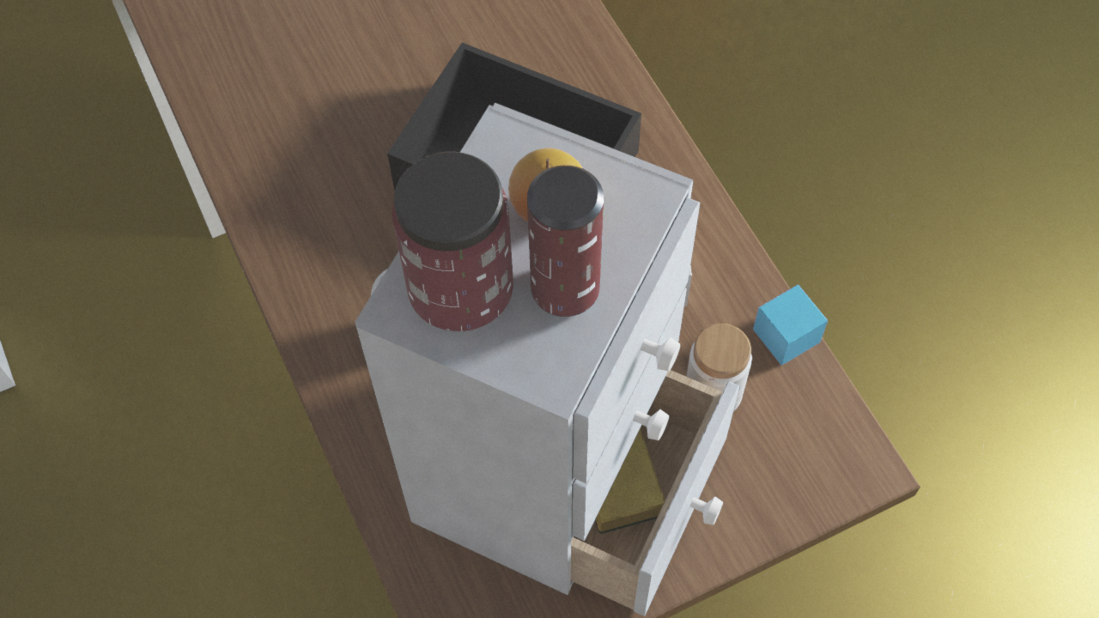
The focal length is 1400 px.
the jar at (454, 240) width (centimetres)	7.9
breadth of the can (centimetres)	5.1
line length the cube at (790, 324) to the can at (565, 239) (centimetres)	58.4
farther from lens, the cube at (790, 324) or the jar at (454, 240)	cube
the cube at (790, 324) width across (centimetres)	6.6
